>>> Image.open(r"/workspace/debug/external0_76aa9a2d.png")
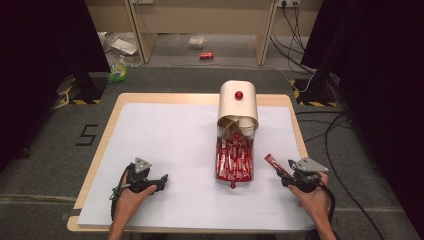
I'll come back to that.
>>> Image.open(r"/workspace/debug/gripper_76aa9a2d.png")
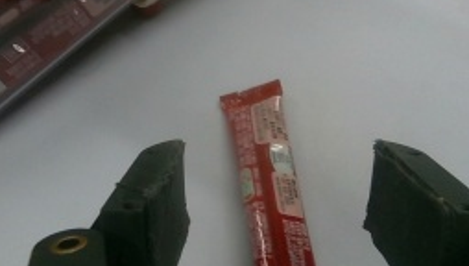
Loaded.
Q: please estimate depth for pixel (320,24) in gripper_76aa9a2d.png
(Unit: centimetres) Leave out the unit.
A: 22.3
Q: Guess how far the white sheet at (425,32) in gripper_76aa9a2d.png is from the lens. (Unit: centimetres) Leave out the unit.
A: 23.2
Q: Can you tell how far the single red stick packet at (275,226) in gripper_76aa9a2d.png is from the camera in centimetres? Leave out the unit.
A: 12.7
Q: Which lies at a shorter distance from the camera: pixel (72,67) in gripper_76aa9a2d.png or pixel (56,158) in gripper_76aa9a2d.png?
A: pixel (56,158) in gripper_76aa9a2d.png
